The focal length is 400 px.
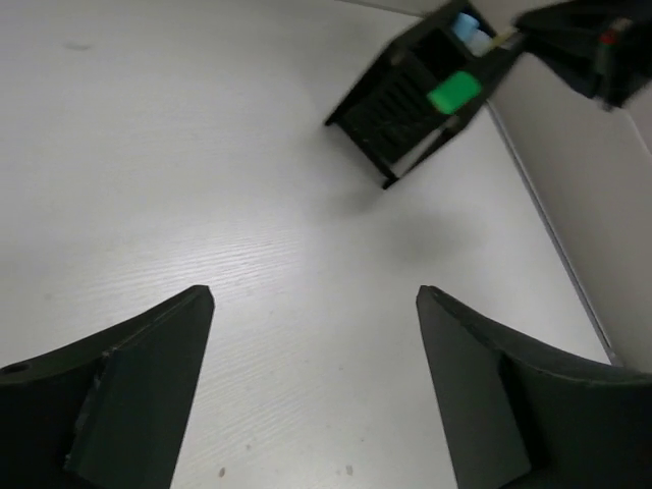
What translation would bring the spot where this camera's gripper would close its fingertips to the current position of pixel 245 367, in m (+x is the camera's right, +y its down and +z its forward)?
(-0.062, 0.078, 0.171)

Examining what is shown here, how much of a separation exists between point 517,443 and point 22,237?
0.324 m

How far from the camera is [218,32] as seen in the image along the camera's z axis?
429mm

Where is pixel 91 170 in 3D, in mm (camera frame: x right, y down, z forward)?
(-188, -63, 313)

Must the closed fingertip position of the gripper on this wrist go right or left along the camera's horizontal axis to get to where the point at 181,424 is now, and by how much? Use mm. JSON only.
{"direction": "left", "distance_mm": 37}

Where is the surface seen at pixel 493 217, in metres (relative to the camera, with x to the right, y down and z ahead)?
(0.234, -0.047, 0.565)

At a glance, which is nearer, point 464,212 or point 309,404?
point 309,404

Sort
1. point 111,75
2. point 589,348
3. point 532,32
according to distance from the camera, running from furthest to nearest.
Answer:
point 589,348
point 111,75
point 532,32

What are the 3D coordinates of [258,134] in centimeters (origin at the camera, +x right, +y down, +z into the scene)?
(-7.2, -11.8, 40.7)

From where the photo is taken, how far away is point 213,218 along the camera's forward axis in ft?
1.151

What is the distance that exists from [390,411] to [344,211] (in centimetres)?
20.5

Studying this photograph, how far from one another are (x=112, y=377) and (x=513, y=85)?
779 mm

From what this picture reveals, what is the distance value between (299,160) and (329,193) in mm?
47

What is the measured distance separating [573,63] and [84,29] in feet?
1.364

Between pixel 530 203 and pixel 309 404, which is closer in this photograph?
pixel 309 404

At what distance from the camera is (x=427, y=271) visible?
46.1cm

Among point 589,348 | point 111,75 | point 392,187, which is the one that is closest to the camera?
point 111,75

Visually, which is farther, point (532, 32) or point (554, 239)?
point (554, 239)

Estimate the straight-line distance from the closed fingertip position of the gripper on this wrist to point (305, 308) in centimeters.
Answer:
22.0

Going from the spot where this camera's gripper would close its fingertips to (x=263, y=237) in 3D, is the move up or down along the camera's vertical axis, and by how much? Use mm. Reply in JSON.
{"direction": "up", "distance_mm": 28}

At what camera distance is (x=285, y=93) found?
44.6cm

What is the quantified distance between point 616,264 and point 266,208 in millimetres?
571

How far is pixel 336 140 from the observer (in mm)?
460

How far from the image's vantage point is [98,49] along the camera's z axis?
352mm

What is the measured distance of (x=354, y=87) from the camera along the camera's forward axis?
40.9 cm

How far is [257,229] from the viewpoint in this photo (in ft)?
1.210

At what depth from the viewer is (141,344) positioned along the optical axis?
91 millimetres
